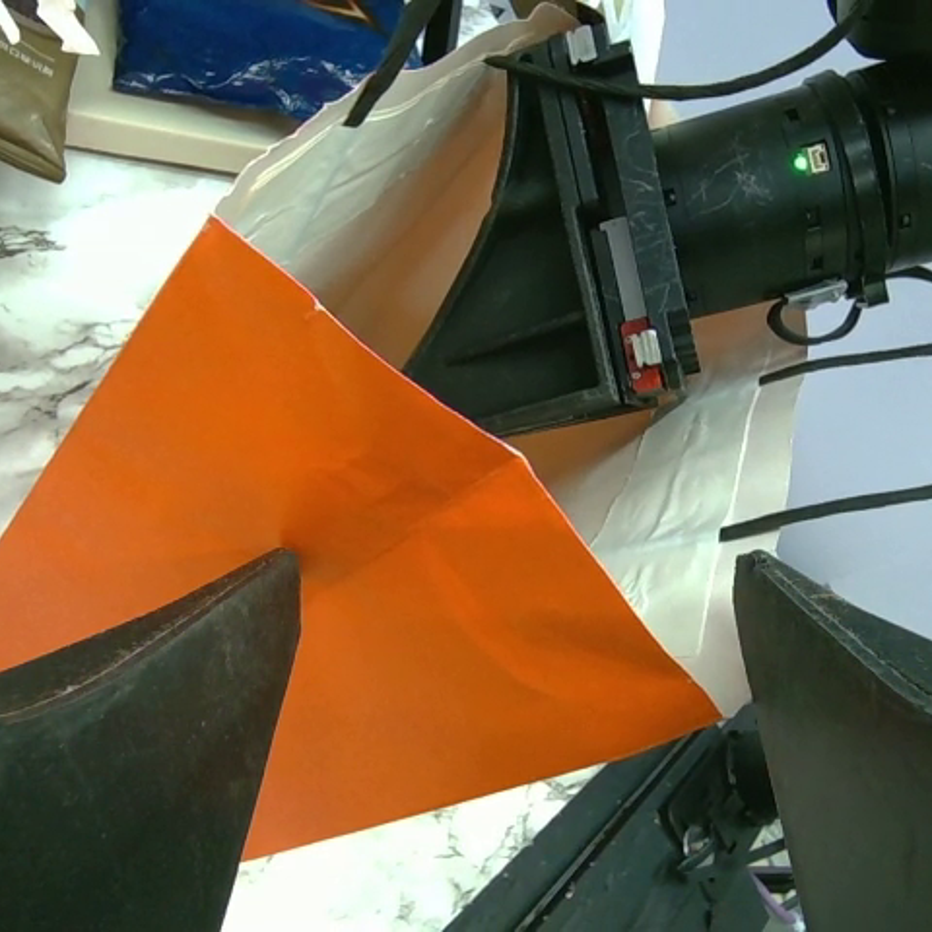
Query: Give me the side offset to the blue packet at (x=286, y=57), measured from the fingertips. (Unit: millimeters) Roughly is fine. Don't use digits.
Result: left one hundred forty-three millimetres
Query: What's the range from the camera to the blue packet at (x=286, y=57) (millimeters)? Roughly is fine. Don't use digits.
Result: four hundred thirty millimetres
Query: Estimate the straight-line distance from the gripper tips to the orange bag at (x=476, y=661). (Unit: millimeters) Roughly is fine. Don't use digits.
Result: nineteen millimetres
